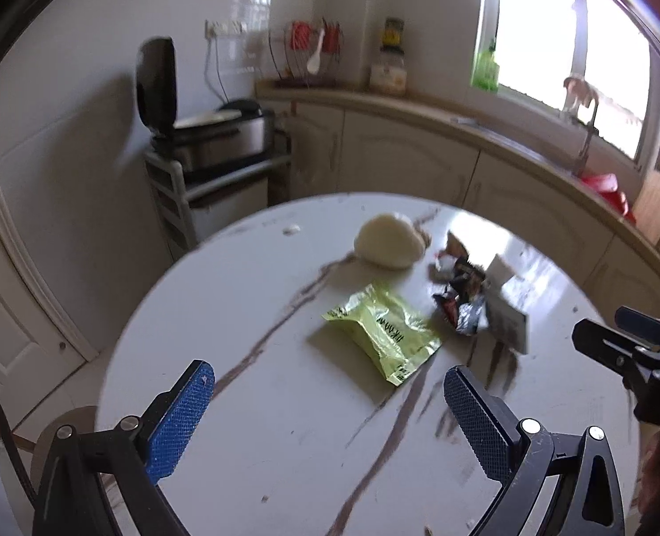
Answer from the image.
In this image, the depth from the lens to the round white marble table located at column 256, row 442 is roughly 16.7 centimeters.
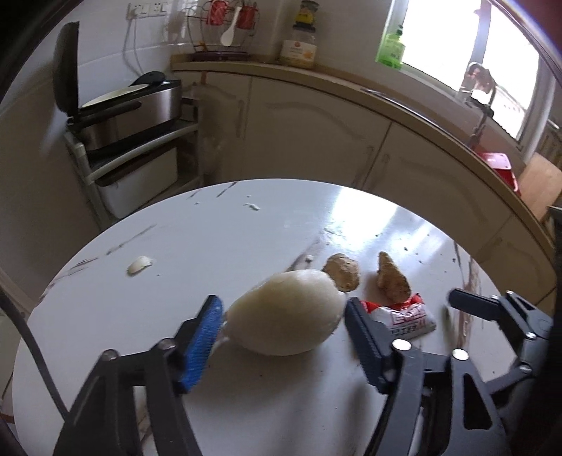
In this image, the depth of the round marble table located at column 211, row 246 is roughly 18.6 centimeters.
